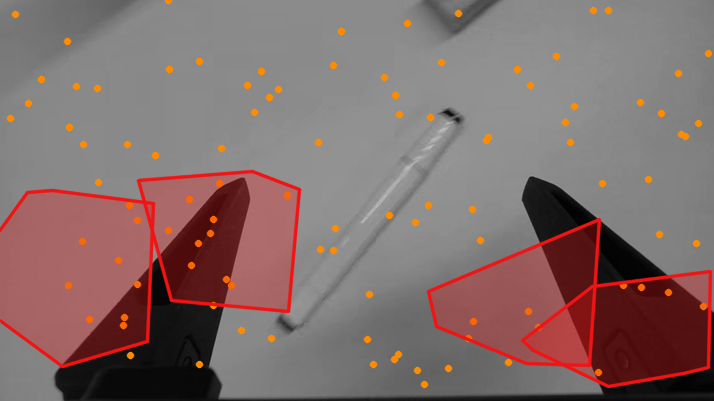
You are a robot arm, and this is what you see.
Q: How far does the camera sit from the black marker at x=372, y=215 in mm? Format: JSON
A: {"value_mm": 216}
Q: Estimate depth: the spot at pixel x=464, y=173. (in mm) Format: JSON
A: {"value_mm": 209}
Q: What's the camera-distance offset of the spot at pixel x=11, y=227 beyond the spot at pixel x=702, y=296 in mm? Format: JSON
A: {"value_mm": 84}
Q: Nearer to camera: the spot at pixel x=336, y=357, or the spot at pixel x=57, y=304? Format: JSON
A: {"value": "spot at pixel x=336, y=357"}
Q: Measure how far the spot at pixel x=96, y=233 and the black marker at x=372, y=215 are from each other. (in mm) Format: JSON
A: {"value_mm": 192}
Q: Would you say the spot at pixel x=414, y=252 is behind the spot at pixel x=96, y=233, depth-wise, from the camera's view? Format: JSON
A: {"value": false}
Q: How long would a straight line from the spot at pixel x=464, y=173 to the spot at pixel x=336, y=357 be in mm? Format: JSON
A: {"value_mm": 131}
